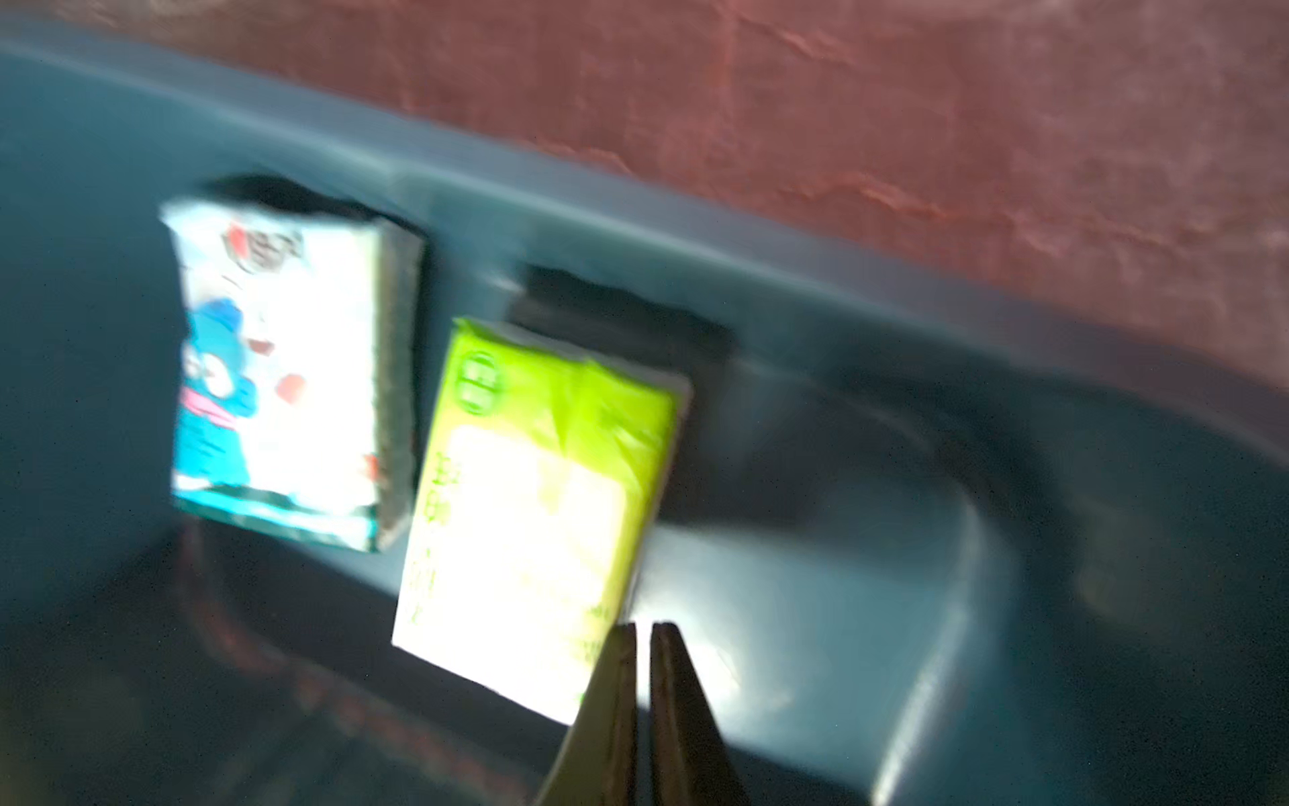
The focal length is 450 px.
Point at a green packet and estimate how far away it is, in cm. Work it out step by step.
Position in the image: (557, 424)
Edges: (477, 682), (576, 348)
Size in the image = √((576 − 477)² + (682 − 348)²) = 348 px
True size ≈ 7.1 cm
Depth = focal length × true size / size in the image = 450 × 7.1 / 348 = 9.2 cm
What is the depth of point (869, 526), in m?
0.110
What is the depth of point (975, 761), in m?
0.101
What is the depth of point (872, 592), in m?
0.111
